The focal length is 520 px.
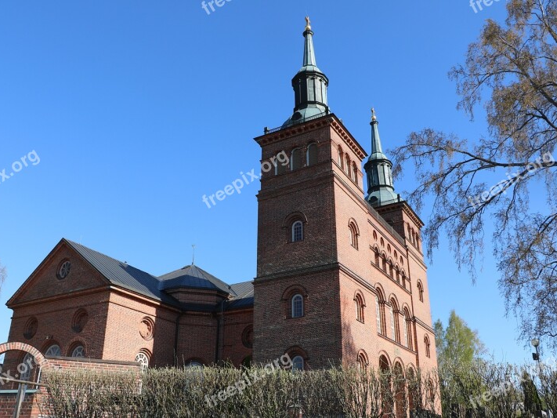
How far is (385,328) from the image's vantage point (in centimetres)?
2832

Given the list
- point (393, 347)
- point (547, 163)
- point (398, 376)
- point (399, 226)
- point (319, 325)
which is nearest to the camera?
point (547, 163)

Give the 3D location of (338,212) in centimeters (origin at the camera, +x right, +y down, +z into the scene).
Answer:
(287, 19, 2513)

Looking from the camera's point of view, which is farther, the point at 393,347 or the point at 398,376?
the point at 393,347

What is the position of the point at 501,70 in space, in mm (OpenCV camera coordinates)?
(6194, -3849, 14569)

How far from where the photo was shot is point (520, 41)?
14414 mm

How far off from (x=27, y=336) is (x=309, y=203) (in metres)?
18.1

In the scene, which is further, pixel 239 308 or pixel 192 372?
pixel 239 308

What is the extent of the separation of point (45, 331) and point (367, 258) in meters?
18.2

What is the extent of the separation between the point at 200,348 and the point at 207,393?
14420 millimetres

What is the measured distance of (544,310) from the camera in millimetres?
13006

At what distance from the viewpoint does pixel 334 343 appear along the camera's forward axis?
22246mm

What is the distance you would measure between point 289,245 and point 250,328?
7210mm

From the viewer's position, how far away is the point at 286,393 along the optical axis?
620 inches

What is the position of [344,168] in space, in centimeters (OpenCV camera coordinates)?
(354, -219, 2807)

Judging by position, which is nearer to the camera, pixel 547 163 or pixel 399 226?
pixel 547 163

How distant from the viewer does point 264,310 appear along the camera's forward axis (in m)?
25.0

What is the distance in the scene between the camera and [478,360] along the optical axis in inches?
534

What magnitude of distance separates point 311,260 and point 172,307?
391 inches

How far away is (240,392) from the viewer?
15.9 meters

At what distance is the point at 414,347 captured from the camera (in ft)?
106

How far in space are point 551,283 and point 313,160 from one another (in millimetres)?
15522

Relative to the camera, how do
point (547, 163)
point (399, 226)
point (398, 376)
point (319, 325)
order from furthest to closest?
point (399, 226)
point (319, 325)
point (398, 376)
point (547, 163)
